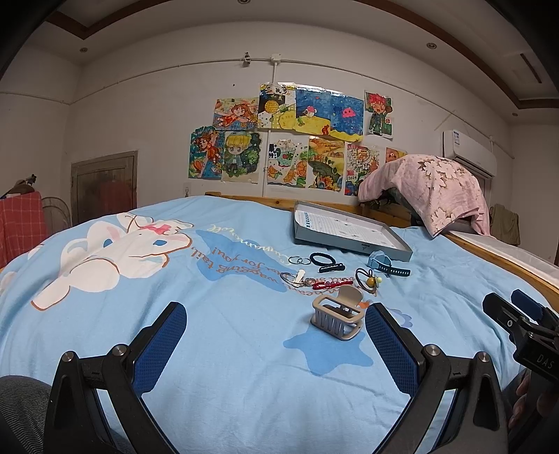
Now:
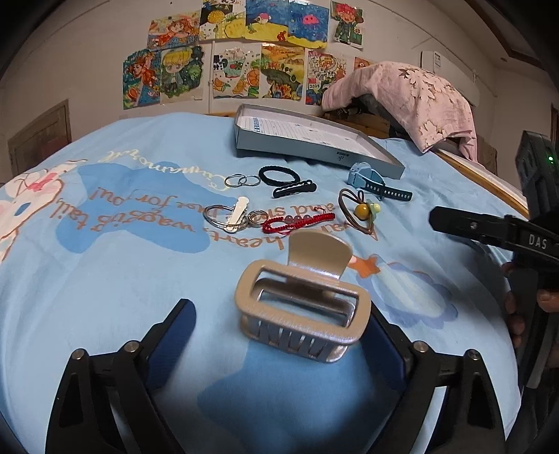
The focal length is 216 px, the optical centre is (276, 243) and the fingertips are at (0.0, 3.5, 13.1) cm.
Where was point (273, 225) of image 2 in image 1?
[319, 285]
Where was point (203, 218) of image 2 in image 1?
[280, 278]
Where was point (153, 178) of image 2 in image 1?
[245, 250]
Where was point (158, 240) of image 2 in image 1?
[263, 283]
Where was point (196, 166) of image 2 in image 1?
[271, 247]
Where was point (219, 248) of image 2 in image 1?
[292, 293]
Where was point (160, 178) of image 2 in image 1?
[250, 251]
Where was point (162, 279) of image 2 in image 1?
[268, 301]
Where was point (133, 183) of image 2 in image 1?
[234, 250]
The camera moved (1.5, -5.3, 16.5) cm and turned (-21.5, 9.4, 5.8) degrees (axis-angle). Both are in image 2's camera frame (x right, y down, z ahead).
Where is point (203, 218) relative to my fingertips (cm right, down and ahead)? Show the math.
In image 1: (280, 278)
Lens distortion: too large to triangulate
Depth by eye ≈ 18.8 cm
Right of the camera ≈ -6.6 cm
Down from the camera ≈ -2.3 cm
From the fingertips = (right, down, depth) − fingertips = (-6.6, -2.3, 18.8) − (0.0, 3.5, 13.1) = (-6.6, -5.8, 5.7) cm
Is that point where the fingertips would close? no
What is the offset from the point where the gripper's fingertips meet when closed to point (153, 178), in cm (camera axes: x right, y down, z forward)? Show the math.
In image 1: (245, 250)
Lens distortion: too large to triangulate
Depth by eye ≈ 22.1 cm
Right of the camera ≈ -14.8 cm
Down from the camera ≈ -7.9 cm
From the fingertips = (right, down, depth) − fingertips = (-14.8, -7.9, 22.1) − (0.0, 3.5, 13.1) = (-14.8, -11.4, 9.0) cm
Is that point where the fingertips would close? no
